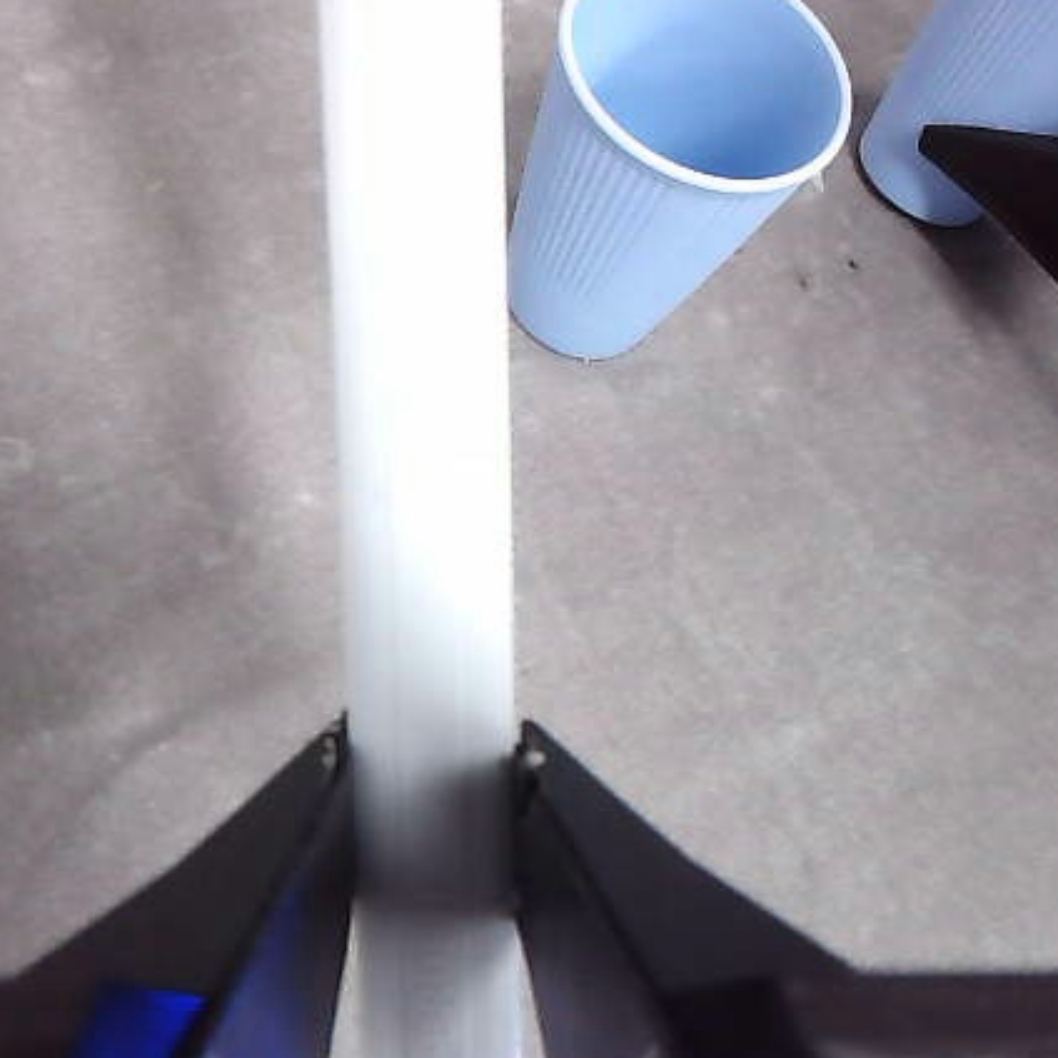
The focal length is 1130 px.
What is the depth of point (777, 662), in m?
0.36
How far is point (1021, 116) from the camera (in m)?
0.37
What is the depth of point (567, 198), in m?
0.32
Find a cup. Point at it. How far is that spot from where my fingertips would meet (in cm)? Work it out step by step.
Where the fingertips would meet: at (432, 762), depth ~ 13.3 cm
Cup: at (699, 93), depth ~ 34.7 cm
Ahead = object depth - fingertip depth = 34.7 - 13.3 = 21.4 cm
Right of the fingertips ~ 8.1 cm
Down from the fingertips ~ -16.1 cm
Total distance = sqrt(ahead**2 + right**2 + down**2) = sqrt(21.4**2 + 8.1**2 + (-16.1)**2) = 28.0 cm
